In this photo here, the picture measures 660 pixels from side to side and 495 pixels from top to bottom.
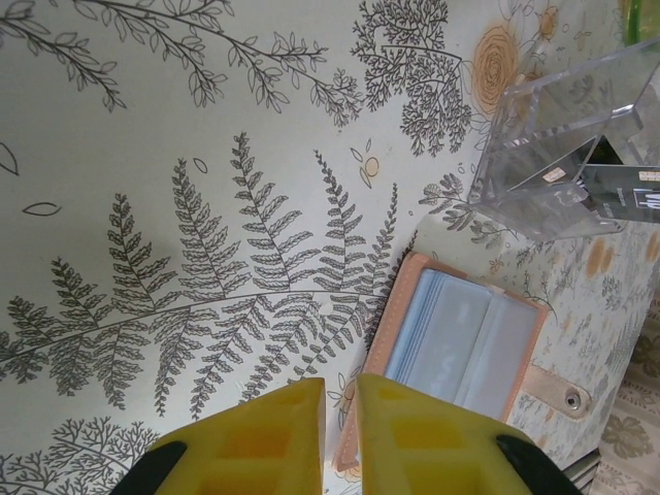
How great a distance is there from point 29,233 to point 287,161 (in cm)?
7.2

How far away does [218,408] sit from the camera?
13.8cm

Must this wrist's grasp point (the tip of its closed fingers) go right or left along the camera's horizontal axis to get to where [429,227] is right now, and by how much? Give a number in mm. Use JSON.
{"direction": "right", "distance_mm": 44}

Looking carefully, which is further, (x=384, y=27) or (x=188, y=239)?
(x=384, y=27)

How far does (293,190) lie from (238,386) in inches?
2.79

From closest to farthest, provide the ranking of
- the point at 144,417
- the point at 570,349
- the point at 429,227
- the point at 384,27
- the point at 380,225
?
the point at 144,417, the point at 384,27, the point at 380,225, the point at 429,227, the point at 570,349

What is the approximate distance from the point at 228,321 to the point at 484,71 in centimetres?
16.0

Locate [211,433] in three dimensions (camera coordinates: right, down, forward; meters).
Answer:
(-0.020, 0.031, 0.066)

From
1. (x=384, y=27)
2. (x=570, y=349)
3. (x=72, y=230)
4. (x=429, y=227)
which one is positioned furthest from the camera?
(x=570, y=349)

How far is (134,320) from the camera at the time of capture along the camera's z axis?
0.111 m

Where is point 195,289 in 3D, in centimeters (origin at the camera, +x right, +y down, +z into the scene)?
(-4.2, 1.2, 12.1)

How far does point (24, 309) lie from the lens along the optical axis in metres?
0.094

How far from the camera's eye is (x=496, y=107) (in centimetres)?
20.2

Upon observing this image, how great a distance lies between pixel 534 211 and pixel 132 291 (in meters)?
0.200

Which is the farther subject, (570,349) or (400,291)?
(570,349)

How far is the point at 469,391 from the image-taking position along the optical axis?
23.6cm

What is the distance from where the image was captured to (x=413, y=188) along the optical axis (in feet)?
0.574

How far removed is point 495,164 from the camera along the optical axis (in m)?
0.203

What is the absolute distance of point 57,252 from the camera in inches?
3.76

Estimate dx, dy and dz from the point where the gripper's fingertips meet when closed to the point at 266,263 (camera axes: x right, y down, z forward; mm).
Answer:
(-24, -29, 42)

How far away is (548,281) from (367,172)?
222 mm

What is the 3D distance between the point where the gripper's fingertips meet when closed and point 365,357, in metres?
0.092

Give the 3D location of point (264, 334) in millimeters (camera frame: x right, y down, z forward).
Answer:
(-24, 31, 142)

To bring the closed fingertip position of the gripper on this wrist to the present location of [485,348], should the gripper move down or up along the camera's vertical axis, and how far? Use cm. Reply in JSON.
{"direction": "down", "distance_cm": 2.4}

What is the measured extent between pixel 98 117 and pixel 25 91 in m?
0.014

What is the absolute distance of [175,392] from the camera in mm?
126

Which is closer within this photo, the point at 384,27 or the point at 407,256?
the point at 384,27
